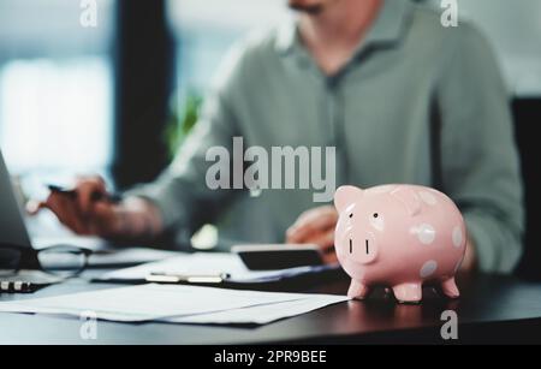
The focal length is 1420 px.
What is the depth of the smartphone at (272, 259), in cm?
155.3
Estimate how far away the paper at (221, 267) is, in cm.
155.7
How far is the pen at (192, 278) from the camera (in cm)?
147.3
